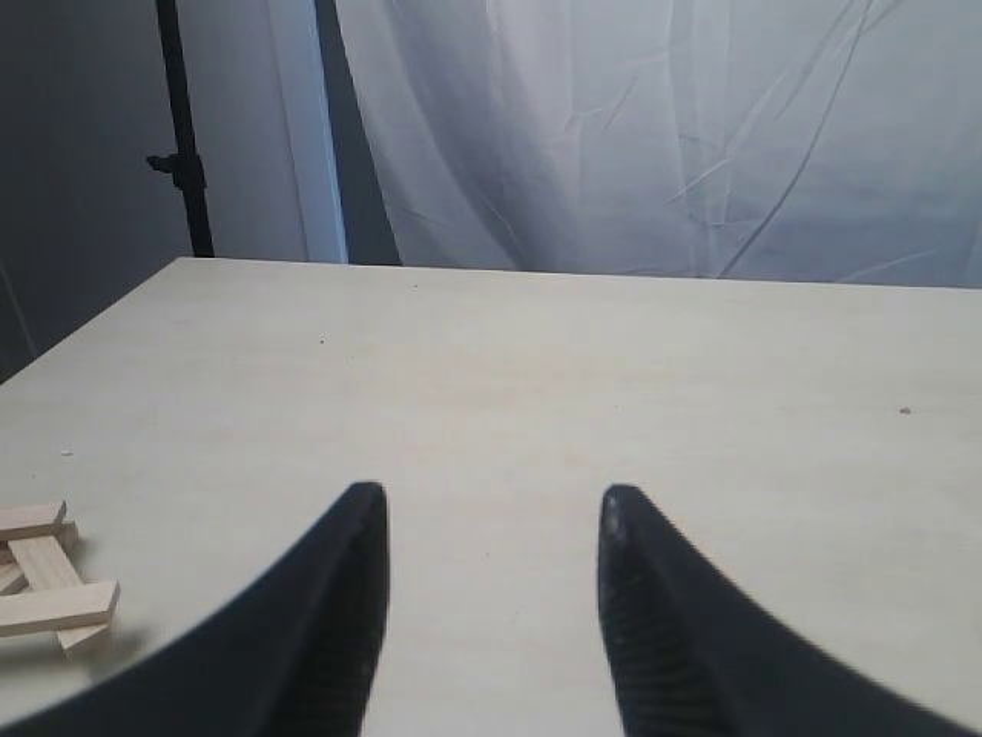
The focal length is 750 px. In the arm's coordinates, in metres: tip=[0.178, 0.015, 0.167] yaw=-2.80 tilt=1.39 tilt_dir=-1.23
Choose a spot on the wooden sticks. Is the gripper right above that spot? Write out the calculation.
Wooden sticks: at (60, 607)
Going straight down, the gripper lands: below the image
Error right in the image ≈ -0.178 m
Error up in the image ≈ 0.124 m
Image right, in the arm's axes = (cos(yaw), sin(yaw)) = (cos(-2.80), sin(-2.80)) = (-0.942, -0.335)
Image up, in the arm's axes = (-sin(yaw), cos(yaw)) = (0.335, -0.942)
Move = error right × image right + error up × image up = -0.178 × (-0.942, -0.335) + 0.124 × (0.335, -0.942) = (0.209, -0.057) m
Goal = tip + move = (0.178, 0.015) + (0.209, -0.057) = (0.387, -0.042) m
Length of the move = √(0.209² + (-0.057)²) = 0.217 m
Lined up (within 0.02 m)? 0.217 ≥ 0.02, so no
